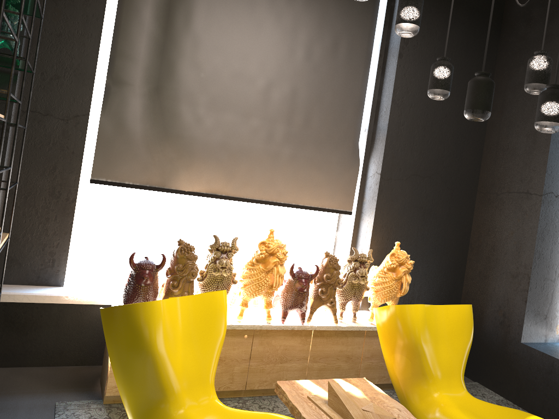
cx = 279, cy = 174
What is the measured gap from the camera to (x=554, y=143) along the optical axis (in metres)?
3.94

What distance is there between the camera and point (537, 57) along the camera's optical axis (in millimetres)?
2632

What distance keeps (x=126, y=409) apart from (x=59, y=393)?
99 cm

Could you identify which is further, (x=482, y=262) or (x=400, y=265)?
(x=482, y=262)

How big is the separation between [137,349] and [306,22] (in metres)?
2.87

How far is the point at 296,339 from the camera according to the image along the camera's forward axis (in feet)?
11.2

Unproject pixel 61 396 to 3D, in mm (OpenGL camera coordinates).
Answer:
(-1344, -1375, -2983)

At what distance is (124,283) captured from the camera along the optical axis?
3.67 metres

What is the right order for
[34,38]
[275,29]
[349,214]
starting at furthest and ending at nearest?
[349,214]
[275,29]
[34,38]

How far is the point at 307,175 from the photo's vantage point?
13.3 feet

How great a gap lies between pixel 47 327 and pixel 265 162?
197 cm

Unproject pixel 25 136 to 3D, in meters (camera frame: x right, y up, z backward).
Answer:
(-1.69, 0.25, -3.22)

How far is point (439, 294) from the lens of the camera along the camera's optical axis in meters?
4.43

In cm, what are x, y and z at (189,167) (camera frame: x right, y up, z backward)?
(-68, 6, -364)

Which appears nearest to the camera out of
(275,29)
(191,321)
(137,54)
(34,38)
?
(191,321)

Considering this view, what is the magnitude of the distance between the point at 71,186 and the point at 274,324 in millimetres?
1694

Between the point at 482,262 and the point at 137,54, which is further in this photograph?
the point at 482,262

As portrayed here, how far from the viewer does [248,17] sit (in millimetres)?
3786

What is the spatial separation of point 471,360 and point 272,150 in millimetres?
2614

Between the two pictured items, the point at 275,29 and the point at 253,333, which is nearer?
the point at 253,333

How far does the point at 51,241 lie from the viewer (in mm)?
3314

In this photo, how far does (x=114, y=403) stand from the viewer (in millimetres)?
2971

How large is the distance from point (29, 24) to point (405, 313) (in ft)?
9.83
